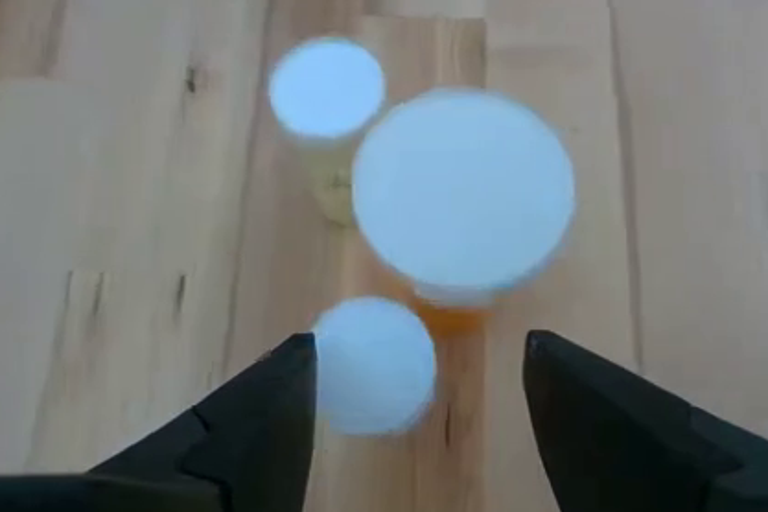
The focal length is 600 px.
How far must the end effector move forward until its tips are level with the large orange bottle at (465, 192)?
approximately 20 millimeters
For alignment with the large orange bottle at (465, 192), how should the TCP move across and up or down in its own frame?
10 millimeters to the right and 27 millimeters up
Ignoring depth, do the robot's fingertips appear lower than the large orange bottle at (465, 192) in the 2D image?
yes
